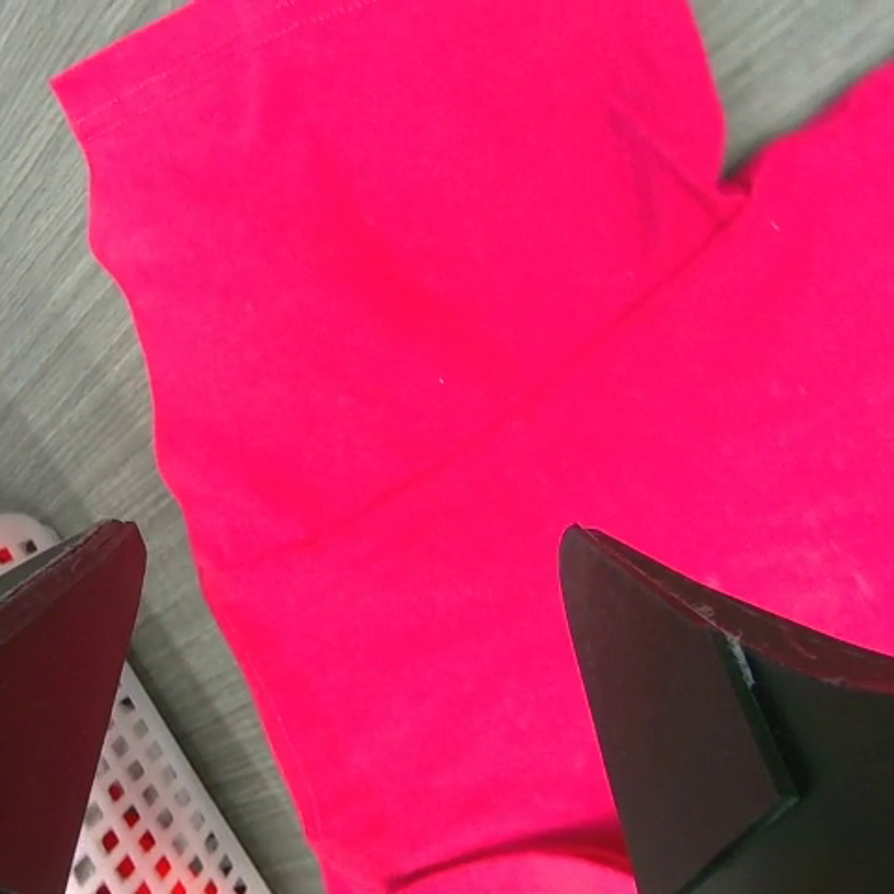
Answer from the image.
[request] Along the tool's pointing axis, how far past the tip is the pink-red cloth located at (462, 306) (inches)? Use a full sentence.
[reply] Ignoring sideways offset, the pink-red cloth located at (462, 306) is ahead of the fingertips along the tool axis by 3.3 in.
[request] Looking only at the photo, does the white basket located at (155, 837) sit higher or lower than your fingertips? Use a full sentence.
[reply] In the photo, the white basket located at (155, 837) appears lower than the fingertips.
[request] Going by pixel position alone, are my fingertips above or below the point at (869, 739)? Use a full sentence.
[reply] The fingertips appear above the point at (869, 739) in the photo.
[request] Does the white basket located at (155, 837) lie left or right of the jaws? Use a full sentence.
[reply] The lateral correction needed for the white basket located at (155, 837) is to the left.
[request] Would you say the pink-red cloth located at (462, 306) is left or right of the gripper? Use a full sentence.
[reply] The side of the gripper that the pink-red cloth located at (462, 306) is on is the right.
